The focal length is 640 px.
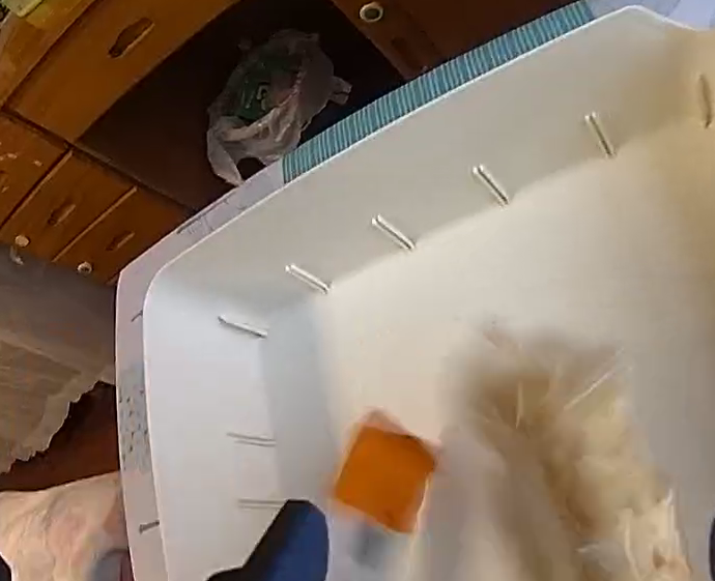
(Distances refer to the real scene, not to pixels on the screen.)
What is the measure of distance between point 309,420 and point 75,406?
1.593 m

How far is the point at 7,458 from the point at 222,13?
5.347ft

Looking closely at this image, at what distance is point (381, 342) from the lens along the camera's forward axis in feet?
1.141

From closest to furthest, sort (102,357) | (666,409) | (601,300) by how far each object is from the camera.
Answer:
(666,409) → (601,300) → (102,357)

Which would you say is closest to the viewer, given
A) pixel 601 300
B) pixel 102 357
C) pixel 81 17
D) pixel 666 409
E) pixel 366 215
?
pixel 666 409

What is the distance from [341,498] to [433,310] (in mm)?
110

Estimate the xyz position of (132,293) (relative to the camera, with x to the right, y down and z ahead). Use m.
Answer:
(-0.196, 0.000, 0.523)

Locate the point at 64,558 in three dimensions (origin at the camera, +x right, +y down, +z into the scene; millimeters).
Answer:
(-378, 308, 669)

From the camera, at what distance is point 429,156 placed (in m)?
0.293

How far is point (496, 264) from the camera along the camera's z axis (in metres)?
0.320

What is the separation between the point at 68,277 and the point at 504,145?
132.8 centimetres

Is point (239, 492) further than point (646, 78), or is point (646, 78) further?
point (239, 492)

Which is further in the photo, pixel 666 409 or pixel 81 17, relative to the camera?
pixel 81 17

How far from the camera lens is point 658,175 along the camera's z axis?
0.927 ft

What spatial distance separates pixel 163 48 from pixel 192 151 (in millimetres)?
409

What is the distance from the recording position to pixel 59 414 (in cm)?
165.6

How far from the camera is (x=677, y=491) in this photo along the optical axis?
0.233 metres

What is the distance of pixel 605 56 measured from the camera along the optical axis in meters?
0.243

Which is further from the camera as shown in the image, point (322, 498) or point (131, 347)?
point (131, 347)

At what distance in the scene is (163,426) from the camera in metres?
0.316

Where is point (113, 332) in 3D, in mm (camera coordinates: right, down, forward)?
(-607, 92, 1478)

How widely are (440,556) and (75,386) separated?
151.4 cm

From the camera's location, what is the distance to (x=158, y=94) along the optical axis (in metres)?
1.205
